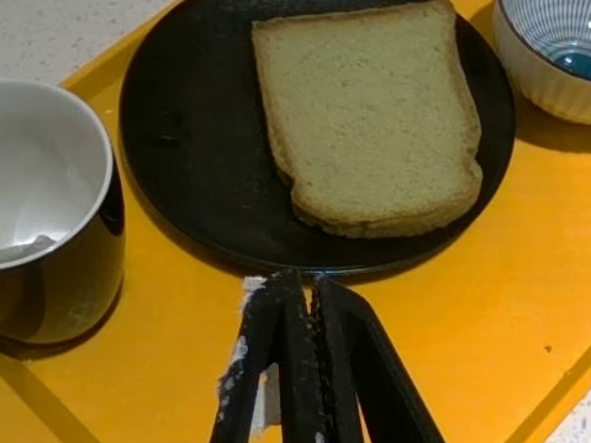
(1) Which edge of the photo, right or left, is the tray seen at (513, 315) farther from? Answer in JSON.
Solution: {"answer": "left"}
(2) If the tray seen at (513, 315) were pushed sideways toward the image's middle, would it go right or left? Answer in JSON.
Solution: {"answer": "left"}
